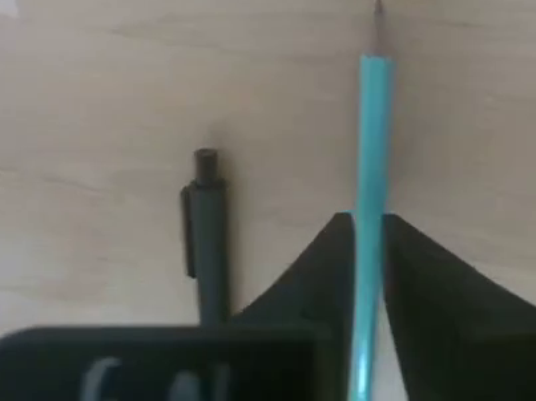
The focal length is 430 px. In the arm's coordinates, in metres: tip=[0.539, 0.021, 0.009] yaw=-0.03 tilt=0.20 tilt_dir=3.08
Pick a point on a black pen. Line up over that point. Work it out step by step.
Black pen: at (205, 229)
Spot straight below the gripper: (380, 214)
Error right in the image ≈ -0.049 m
Error up in the image ≈ -0.004 m
Image right, in the arm's axes = (cos(yaw), sin(yaw)) = (cos(-0.03), sin(-0.03)) = (1.000, -0.030)
Image up, in the arm's axes = (-sin(yaw), cos(yaw)) = (0.030, 1.000)
Move = error right * image right + error up * image up = -0.049 * (1.000, -0.030) + (-0.004) * (0.030, 1.000) = (-0.049, -0.003) m
Goal = tip + move = (0.539, 0.021) + (-0.049, -0.003) = (0.490, 0.018) m
Length of the move = sqrt((-0.049)^2 + (-0.003)^2) = 0.049 m
Lined up before moving (within 0.02 m)? 0.049 >= 0.02, so no
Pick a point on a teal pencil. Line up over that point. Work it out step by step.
Teal pencil: at (373, 122)
Spot straight below the gripper: (380, 214)
Error right in the image ≈ -0.003 m
Error up in the image ≈ 0.026 m
Image right, in the arm's axes = (cos(yaw), sin(yaw)) = (cos(-0.03), sin(-0.03)) = (1.000, -0.030)
Image up, in the arm's axes = (-sin(yaw), cos(yaw)) = (0.030, 1.000)
Move = error right * image right + error up * image up = -0.003 * (1.000, -0.030) + 0.026 * (0.030, 1.000) = (-0.002, 0.026) m
Goal = tip + move = (0.539, 0.021) + (-0.002, 0.026) = (0.537, 0.047) m
Length of the move = sqrt((-0.002)^2 + 0.026^2) = 0.026 m
Lined up before moving (within 0.02 m)? 0.026 >= 0.02, so no
